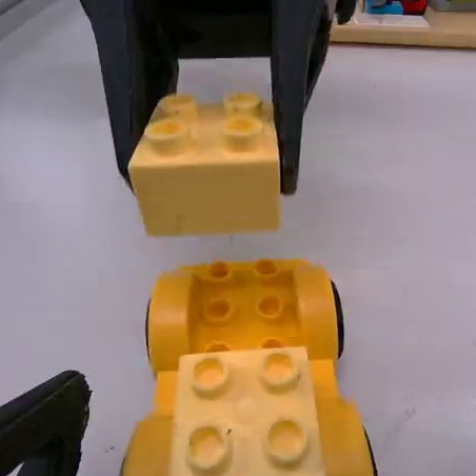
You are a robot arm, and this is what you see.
Give your best guess for how wide the yellow block at (x=210, y=199) is. [m] Reply in plain English. Answer: Best guess: 0.031 m.
